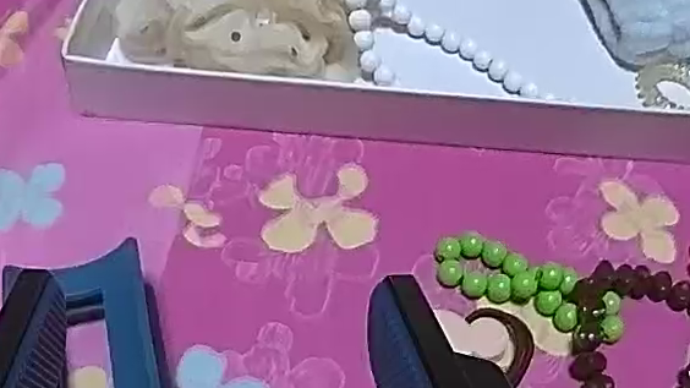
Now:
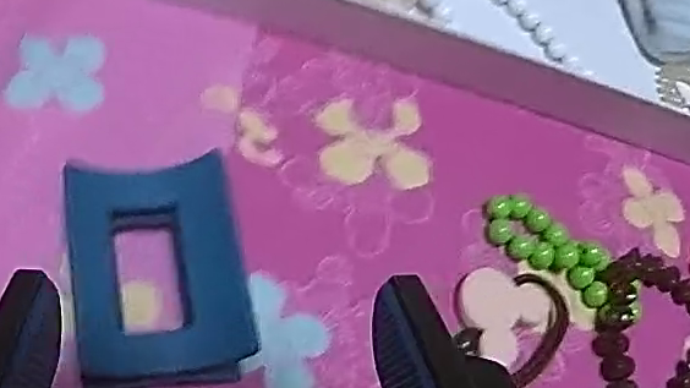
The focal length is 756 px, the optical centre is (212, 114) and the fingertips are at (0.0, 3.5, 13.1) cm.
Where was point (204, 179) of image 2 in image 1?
[125, 265]
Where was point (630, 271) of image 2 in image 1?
[601, 286]
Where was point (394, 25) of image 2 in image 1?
[335, 96]
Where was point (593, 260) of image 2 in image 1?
[555, 282]
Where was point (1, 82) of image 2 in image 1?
out of view
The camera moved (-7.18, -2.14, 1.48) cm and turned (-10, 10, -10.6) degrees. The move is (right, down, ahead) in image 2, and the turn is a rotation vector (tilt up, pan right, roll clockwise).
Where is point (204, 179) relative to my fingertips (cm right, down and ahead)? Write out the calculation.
In image 1: (125, 265)
Lens distortion: small
Without the rotation = (125, 265) rotated by (10, -10, 10.6) degrees = (-25, 103)
Parallax in x = -25 - 204 = -229 px
Pixels from centre = -25 - 212 = -237 px
Depth = (focal length * move right - pixels from centre * move ahead) / parallax = (756 * (-7.18) - (-237) * 1.48) / (-229) = (-5428.08 - (-350.76)) / (-229) = -5077.32 / (-229) = 22.2 cm
Right of the camera = (x - centre x) * depth / focal length = (204 - 212) * 22.2 / 756 = -0.2 cm
Down from the camera = (y - centre y) * depth / focal length = (179 - 114) * 22.2 / 756 = 1.9 cm
Offset = (right, down, depth) - fingertips = (-0.2, 1.9, 22.2) - (0.0, 3.5, 13.1) = (-0.2, -1.6, 9.1) cm
Between the fingers? no
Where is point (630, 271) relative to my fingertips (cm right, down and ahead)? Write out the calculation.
In image 1: (601, 286)
Lens distortion: too large to triangulate
Estimated depth ≈ 24.1 cm
Right of the camera ≈ 15.3 cm
Down from the camera ≈ 5.7 cm
Offset = (right, down, depth) - fingertips = (15.3, 5.7, 24.1) - (0.0, 3.5, 13.1) = (15.3, 2.2, 11.0) cm
Between the fingers? no
